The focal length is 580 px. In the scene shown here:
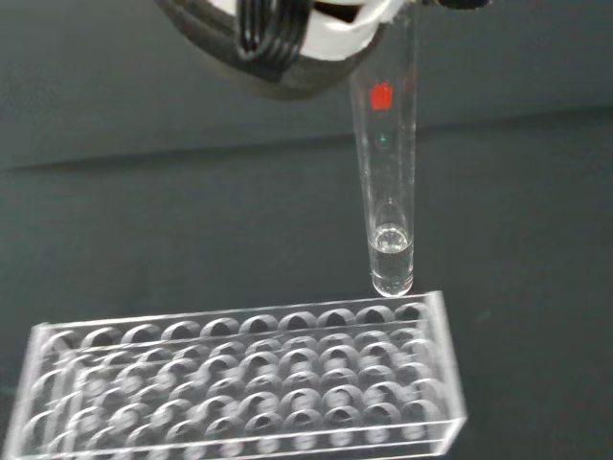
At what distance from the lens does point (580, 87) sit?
58.2 centimetres

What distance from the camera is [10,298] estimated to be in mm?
462

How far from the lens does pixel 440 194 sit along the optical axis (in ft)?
1.673

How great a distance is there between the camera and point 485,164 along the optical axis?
20.78 inches

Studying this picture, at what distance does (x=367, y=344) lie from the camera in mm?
427

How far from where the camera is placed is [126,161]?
54.4 centimetres

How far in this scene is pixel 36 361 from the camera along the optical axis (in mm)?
367

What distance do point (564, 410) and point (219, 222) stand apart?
0.976ft

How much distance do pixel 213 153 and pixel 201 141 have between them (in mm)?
21

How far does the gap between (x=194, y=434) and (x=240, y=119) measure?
0.998 ft

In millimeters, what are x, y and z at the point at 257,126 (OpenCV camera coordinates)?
(-50, -102, 567)

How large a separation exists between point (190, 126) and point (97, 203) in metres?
0.118

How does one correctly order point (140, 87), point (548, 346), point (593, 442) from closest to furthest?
point (593, 442), point (548, 346), point (140, 87)

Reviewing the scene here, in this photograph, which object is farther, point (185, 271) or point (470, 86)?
point (470, 86)

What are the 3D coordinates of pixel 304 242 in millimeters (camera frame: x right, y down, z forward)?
(-4, 10, 484)

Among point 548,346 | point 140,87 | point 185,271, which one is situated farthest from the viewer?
point 140,87

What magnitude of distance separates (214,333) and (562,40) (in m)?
0.475

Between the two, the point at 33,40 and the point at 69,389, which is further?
the point at 33,40

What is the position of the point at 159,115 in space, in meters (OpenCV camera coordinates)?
(-0.148, -0.114, 0.579)

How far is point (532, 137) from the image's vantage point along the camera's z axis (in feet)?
1.789

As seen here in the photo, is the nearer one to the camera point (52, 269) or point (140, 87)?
point (52, 269)

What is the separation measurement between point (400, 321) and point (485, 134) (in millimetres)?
216

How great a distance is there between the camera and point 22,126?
1.886 feet
